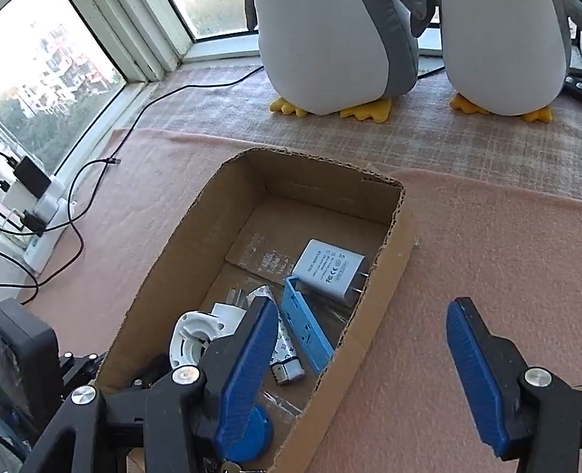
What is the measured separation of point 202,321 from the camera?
0.254 metres

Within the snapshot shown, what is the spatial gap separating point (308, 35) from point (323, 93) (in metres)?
0.067

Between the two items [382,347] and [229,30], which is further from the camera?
[229,30]

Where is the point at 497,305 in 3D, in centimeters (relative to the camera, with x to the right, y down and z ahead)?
(14.2, 5.1, 22.6)

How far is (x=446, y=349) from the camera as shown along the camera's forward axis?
22.8cm

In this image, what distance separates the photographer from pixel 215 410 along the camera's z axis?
75 mm

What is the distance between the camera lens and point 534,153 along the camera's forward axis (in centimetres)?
26.8

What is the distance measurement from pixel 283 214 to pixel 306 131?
0.113 meters

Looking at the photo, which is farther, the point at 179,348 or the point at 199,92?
the point at 199,92

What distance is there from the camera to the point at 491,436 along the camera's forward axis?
0.206ft

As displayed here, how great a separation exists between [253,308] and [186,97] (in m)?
0.536

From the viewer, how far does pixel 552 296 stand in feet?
0.686

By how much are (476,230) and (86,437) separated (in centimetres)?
27.7

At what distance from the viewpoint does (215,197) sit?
32.1 centimetres

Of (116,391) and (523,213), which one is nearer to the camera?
(523,213)

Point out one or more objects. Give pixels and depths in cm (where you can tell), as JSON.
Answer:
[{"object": "lighter", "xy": [283, 352]}, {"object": "cardboard box", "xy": [383, 272], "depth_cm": 22.1}, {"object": "white AC adapter", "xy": [330, 265], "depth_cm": 26.0}, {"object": "blue lid", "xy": [252, 441], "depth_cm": 22.9}]

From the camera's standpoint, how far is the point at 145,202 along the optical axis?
0.451m

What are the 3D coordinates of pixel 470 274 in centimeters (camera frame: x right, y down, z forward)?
(13.0, 2.9, 24.5)
